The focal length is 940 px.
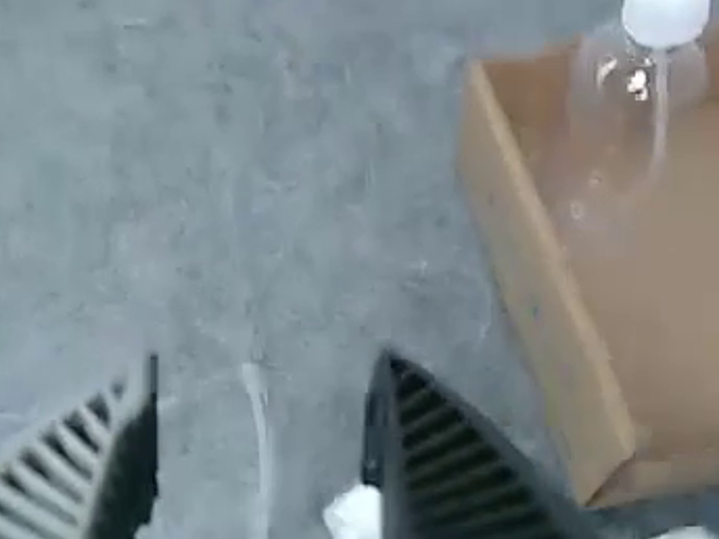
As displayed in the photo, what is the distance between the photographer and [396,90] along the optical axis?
36.7 centimetres

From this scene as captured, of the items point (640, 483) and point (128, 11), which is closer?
point (640, 483)

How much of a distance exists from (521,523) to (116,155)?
0.927 feet

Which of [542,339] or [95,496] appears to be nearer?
[95,496]

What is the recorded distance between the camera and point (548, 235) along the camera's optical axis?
28.8 cm

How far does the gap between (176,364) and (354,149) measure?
10.6cm

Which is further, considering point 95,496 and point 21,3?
point 21,3

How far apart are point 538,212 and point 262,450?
11.3 centimetres

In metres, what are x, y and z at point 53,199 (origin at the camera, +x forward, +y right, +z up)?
(0.339, -0.113, 0.026)

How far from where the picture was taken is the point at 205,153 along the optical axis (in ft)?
1.149

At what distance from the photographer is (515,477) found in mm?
103

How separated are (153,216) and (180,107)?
49mm

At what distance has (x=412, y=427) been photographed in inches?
4.35

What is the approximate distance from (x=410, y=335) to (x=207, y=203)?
88 mm

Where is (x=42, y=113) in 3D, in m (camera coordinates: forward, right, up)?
(0.356, -0.123, 0.061)

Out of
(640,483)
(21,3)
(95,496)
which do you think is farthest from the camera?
(21,3)

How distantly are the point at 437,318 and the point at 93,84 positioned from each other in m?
0.164

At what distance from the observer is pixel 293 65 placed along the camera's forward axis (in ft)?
1.217

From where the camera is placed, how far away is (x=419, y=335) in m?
0.322

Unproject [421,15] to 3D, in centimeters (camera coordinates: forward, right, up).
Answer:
(38.5, 2.5, 10.3)

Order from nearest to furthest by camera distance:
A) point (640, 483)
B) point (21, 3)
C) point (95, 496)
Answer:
point (95, 496) → point (640, 483) → point (21, 3)

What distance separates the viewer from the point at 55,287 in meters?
0.323

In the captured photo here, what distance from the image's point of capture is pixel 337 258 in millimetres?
333
